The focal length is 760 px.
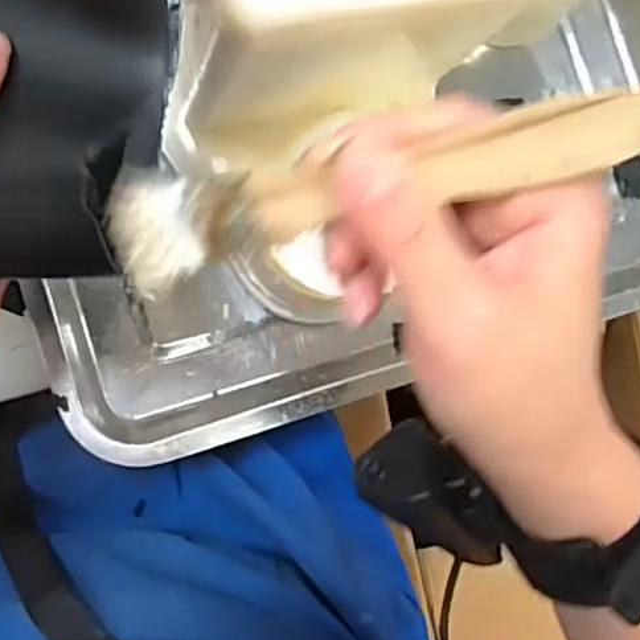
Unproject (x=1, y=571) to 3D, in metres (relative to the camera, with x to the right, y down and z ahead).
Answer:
(-0.168, 0.134, 0.374)

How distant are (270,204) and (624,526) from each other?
0.463 ft

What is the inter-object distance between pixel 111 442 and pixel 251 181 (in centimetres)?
20.4

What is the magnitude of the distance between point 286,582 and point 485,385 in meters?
0.255

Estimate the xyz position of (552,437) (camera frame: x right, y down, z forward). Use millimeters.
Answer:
(60, 32, 215)

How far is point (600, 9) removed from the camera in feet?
1.582

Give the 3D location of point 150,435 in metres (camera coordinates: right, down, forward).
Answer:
(-0.087, 0.059, 0.371)

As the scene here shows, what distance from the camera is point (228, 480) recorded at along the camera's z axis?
0.443 metres

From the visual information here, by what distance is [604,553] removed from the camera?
23.8 centimetres

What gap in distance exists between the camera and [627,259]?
0.479 metres

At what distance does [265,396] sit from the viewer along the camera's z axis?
389mm

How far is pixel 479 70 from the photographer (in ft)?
1.620

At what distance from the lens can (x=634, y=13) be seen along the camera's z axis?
47.8 centimetres

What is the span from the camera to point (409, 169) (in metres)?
0.193

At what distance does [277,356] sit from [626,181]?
0.749 feet

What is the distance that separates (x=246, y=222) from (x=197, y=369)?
204 mm

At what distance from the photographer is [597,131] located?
0.189 m
